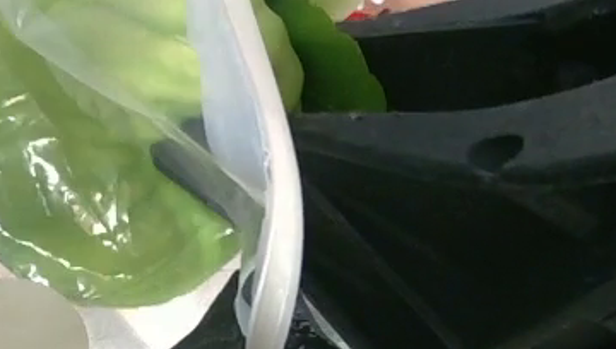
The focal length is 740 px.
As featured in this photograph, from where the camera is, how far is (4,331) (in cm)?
31.7

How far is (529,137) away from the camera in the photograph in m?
0.109

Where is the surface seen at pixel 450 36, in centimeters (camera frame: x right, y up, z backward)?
(2.8, 2.7, -14.7)

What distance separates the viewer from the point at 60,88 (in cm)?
19.3

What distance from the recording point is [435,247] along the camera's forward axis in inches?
5.21

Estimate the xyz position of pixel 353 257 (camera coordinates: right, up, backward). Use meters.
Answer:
(0.009, -0.016, -0.146)

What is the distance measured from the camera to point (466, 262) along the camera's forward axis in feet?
0.426

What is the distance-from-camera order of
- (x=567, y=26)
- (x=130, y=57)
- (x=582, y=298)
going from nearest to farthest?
(x=582, y=298) < (x=567, y=26) < (x=130, y=57)

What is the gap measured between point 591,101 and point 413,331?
0.059 m

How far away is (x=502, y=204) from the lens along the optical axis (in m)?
0.119

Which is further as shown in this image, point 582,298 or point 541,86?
point 541,86

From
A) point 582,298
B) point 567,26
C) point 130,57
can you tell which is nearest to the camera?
point 582,298

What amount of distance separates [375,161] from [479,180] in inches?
0.82

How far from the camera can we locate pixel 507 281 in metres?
0.125

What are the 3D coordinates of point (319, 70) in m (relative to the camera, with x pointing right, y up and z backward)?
(0.002, 0.023, -0.166)

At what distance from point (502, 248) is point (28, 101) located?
0.438ft

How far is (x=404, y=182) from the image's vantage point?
0.129m

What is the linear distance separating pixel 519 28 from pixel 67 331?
0.849 feet

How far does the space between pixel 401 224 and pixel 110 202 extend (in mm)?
87

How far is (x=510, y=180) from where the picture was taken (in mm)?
110

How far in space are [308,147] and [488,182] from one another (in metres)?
0.038

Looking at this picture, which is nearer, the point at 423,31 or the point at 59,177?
the point at 423,31

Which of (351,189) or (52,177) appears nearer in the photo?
(351,189)
